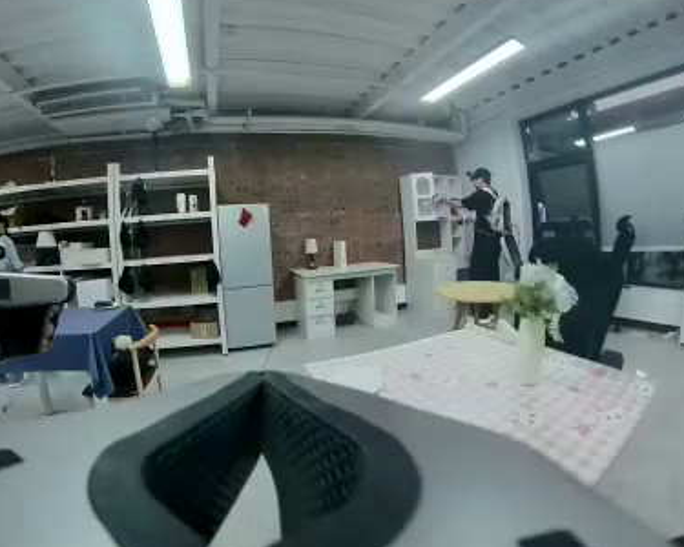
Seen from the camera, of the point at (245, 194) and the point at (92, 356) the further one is the point at (245, 194).
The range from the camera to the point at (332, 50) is 2.14m.
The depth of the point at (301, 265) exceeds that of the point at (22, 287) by 3.35m.
